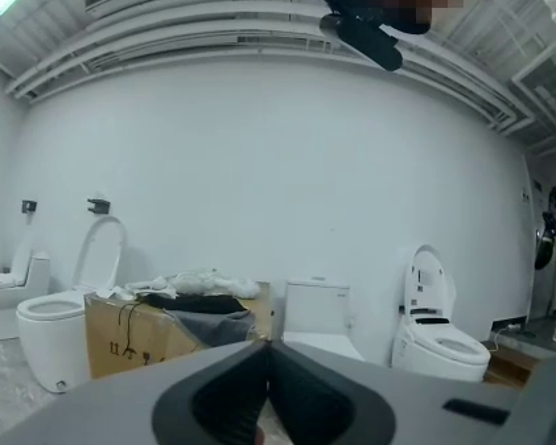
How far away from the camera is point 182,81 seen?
1.444 meters

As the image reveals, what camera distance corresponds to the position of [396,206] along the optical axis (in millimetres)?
1340

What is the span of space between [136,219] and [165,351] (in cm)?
118.7

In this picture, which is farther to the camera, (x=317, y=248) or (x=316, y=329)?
(x=317, y=248)

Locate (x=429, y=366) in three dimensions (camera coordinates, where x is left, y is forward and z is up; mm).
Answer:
(-870, 799, -771)

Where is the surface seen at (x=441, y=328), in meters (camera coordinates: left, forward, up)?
(-1.064, 0.976, -0.640)

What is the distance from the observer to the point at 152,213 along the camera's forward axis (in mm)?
1258

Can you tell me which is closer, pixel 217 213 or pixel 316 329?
pixel 316 329

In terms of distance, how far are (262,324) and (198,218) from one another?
957mm

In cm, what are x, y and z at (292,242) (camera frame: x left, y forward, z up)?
(-9.4, 126.7, -12.6)

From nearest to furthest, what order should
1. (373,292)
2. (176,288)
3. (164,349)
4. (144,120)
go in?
1. (164,349)
2. (176,288)
3. (373,292)
4. (144,120)

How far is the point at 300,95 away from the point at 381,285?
1.517 metres

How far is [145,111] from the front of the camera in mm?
1388

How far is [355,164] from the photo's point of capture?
137.0 cm

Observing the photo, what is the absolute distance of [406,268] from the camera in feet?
4.007

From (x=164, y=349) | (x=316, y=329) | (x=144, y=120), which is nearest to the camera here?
(x=164, y=349)

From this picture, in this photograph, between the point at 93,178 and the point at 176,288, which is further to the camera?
the point at 93,178

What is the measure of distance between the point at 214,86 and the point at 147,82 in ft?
2.280

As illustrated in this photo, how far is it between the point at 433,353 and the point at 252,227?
1.311 metres

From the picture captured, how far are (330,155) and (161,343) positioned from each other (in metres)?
1.411

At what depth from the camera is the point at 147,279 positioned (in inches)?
46.61

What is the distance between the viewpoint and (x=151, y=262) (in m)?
1.204

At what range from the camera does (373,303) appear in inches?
48.37
